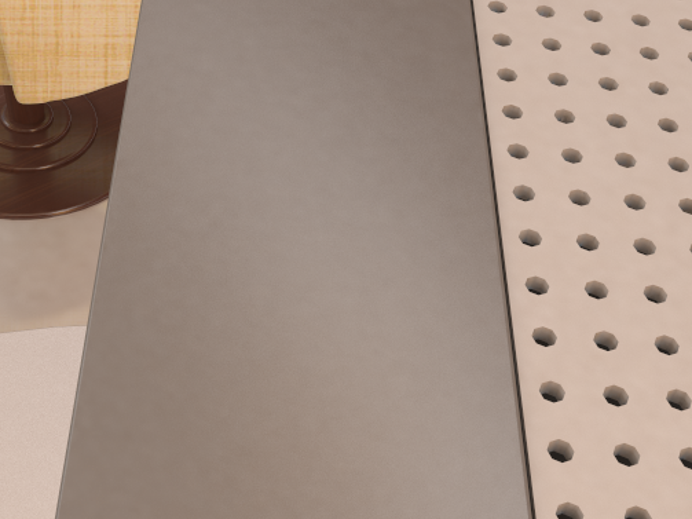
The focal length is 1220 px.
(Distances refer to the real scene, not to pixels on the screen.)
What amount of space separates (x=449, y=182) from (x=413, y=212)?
0.5 inches

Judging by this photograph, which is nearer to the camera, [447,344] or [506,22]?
[447,344]

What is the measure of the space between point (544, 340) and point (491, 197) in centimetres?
4

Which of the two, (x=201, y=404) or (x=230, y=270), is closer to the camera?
(x=201, y=404)

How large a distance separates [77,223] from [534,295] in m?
1.99

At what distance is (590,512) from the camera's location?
23cm

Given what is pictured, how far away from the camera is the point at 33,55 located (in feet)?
5.86

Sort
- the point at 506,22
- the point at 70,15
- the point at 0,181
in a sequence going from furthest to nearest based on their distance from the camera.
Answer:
1. the point at 0,181
2. the point at 70,15
3. the point at 506,22

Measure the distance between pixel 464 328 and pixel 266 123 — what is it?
0.07m

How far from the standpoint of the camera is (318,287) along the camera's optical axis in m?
0.25

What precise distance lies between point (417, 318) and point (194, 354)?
5 centimetres

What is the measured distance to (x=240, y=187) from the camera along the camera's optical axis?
27cm

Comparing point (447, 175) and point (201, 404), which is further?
point (447, 175)

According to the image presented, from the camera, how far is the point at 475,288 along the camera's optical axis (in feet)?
0.85

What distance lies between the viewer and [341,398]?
0.24 meters

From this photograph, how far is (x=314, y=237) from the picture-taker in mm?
264

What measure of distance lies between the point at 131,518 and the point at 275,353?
5 cm

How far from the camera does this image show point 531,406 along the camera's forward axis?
0.24 metres

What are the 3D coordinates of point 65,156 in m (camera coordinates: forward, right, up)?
(2.26, -0.52, 0.19)

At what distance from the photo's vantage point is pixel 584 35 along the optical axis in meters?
0.33

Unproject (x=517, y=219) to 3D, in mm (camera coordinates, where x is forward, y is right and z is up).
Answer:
(278, 39, 9)

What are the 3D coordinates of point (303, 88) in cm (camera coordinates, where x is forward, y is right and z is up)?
(30, -1, 4)

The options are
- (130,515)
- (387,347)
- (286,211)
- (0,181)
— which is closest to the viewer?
(130,515)
